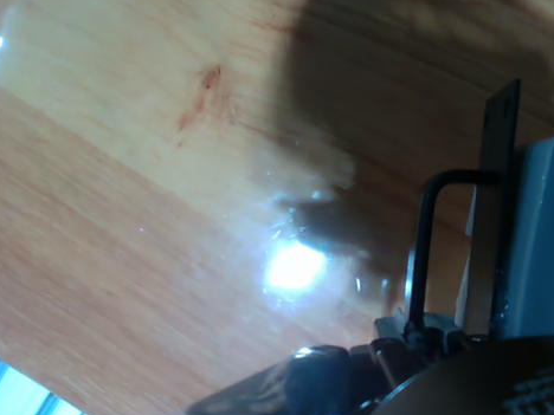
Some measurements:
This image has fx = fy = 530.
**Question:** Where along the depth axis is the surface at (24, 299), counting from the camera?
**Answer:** 39 centimetres.

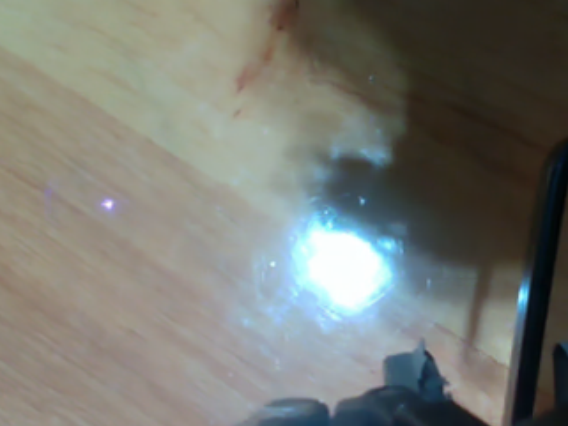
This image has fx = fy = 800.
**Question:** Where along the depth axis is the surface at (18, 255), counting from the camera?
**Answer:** 39 centimetres.

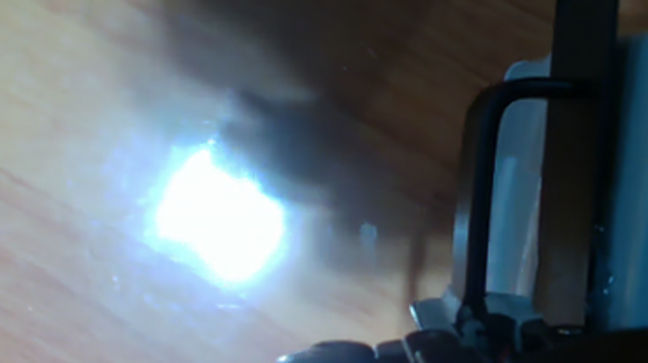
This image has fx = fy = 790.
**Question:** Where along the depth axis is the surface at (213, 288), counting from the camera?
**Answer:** 37 centimetres.

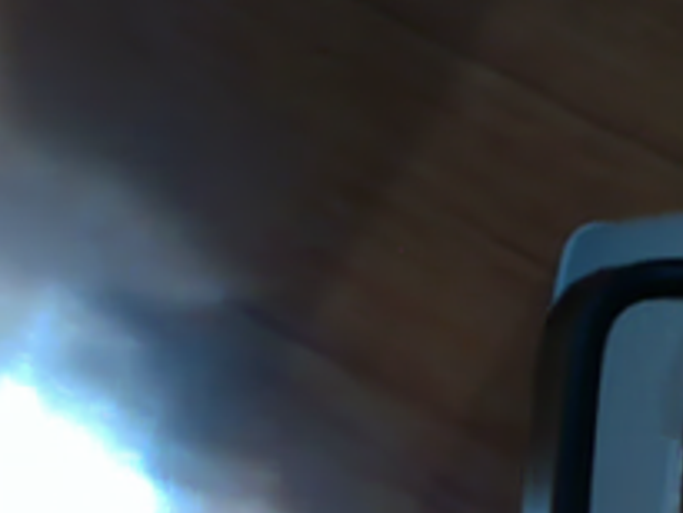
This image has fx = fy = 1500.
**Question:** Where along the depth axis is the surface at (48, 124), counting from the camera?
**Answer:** 36 centimetres.

